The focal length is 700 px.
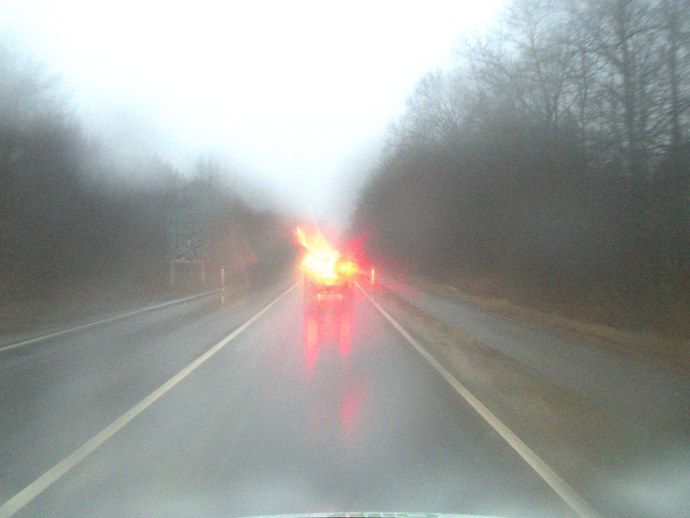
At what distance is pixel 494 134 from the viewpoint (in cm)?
3606

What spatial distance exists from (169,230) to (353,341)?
69.6 ft

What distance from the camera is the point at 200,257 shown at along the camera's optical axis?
1608 inches

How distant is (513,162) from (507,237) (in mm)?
3942

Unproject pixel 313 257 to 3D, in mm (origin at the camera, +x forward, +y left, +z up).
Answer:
(22806, 1032, 41)

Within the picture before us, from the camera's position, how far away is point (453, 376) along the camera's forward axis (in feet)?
29.2

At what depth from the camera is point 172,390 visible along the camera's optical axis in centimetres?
806

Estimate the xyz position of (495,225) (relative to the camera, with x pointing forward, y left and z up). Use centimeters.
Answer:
(4284, -926, 194)

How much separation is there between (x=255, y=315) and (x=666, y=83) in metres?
13.5

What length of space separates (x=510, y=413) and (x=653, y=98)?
1531cm

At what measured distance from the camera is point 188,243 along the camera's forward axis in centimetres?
4084

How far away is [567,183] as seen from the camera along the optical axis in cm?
2935

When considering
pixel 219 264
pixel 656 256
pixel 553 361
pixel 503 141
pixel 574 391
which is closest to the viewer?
pixel 574 391

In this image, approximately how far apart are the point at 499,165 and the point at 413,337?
81.2 ft

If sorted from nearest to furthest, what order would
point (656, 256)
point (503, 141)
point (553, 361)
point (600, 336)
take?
point (553, 361) < point (600, 336) < point (656, 256) < point (503, 141)

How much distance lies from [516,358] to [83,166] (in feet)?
90.2

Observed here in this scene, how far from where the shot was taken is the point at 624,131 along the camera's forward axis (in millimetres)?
23236

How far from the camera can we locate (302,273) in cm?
2279

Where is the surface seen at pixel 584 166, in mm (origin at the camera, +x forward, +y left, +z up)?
(24879, -8554, 3143)

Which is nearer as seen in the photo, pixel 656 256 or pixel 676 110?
pixel 676 110

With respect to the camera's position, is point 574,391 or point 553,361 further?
point 553,361

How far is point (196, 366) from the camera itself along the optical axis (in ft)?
31.5

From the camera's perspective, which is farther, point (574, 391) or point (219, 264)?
point (219, 264)
